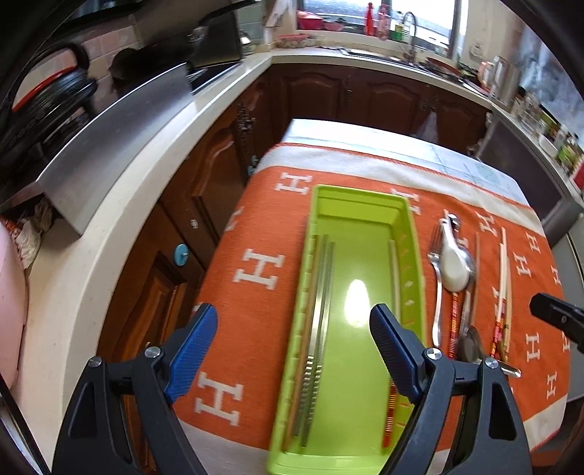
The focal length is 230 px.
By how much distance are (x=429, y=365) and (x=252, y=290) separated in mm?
199

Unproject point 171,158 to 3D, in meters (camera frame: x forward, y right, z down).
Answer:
(0.257, -0.163, -0.122)

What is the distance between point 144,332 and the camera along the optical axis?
25.3cm

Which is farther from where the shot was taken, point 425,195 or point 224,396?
point 425,195

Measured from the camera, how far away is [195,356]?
82mm

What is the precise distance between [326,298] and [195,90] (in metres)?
0.502

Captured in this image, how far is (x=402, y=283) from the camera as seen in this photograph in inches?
8.86

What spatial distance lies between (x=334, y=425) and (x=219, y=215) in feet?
1.549

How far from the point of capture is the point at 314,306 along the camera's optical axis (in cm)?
22.3

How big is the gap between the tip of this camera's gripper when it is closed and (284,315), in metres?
0.100

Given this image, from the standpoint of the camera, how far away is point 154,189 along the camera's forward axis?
0.234 m

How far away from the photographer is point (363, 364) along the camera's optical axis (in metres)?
0.192

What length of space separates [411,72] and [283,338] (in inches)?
42.01

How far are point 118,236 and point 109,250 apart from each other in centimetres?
1.9

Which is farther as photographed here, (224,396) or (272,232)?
(272,232)

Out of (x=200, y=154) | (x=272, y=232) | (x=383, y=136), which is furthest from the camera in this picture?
(x=383, y=136)

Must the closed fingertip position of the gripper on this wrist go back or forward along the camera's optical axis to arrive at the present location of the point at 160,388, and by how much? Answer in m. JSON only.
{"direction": "back", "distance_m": 0.077}

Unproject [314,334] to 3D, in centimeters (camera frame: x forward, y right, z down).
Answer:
(20.7, 2.3, 8.4)

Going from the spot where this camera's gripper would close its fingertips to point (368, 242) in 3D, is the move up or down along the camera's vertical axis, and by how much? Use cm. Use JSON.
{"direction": "up", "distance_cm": 4.2}

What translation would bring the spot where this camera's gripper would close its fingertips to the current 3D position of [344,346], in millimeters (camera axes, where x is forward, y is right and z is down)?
(73, 53, 62)

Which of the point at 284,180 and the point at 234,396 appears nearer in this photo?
the point at 234,396

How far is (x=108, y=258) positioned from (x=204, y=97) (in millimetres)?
375

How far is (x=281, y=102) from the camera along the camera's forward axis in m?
0.863

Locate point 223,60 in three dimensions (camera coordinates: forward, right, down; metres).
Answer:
(0.617, -0.263, -0.728)

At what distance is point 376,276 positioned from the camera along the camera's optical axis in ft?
0.802

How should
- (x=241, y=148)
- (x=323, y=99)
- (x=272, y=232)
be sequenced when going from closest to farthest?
(x=272, y=232) → (x=241, y=148) → (x=323, y=99)

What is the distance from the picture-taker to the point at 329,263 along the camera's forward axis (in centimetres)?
25.3
